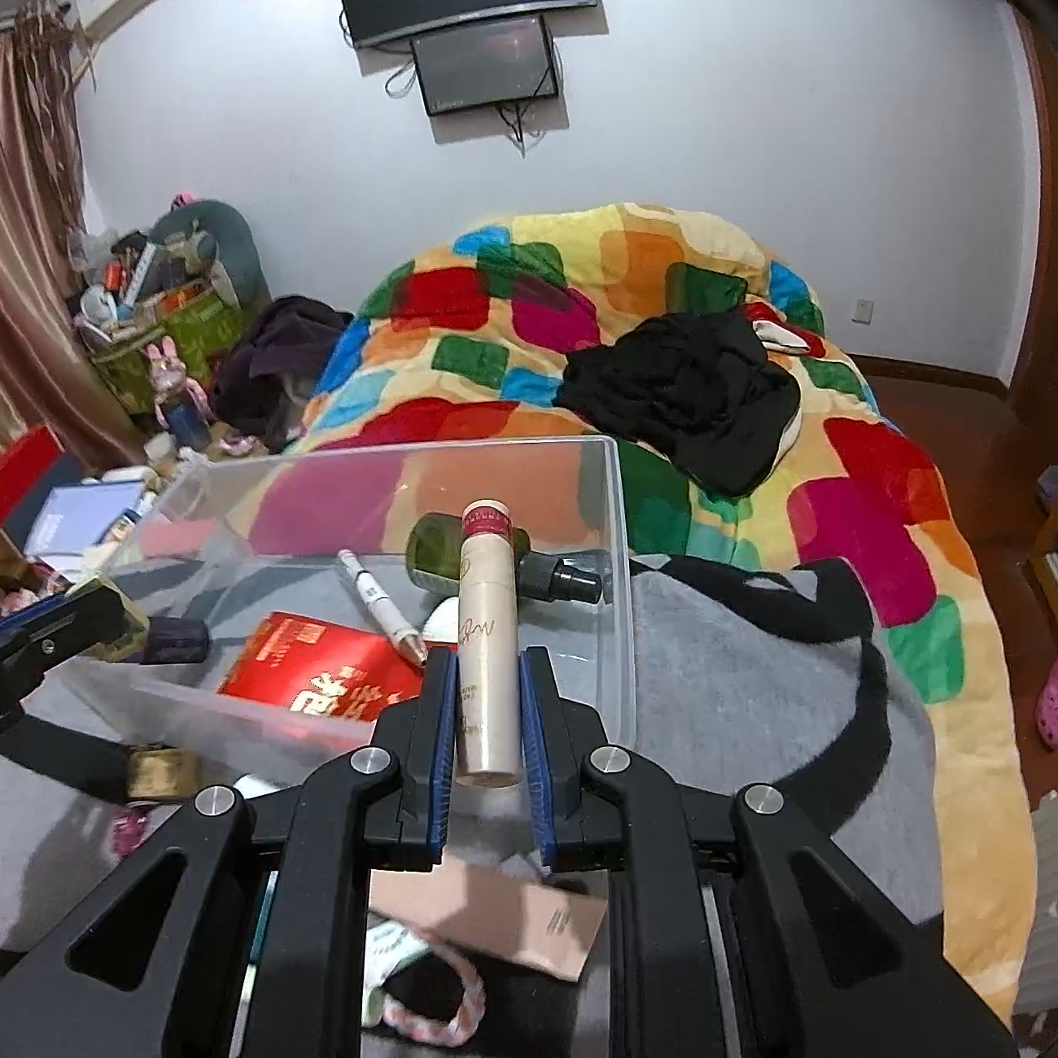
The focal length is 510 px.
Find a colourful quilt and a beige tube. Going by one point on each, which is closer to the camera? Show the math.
Colourful quilt: pixel (456, 351), depth ≈ 66.1 cm
Beige tube: pixel (488, 601), depth ≈ 12.9 cm
Depths: 12.9 < 66.1
Closer to the camera: beige tube
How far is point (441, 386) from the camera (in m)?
0.611
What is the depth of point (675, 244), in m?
0.651
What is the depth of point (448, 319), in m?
0.702
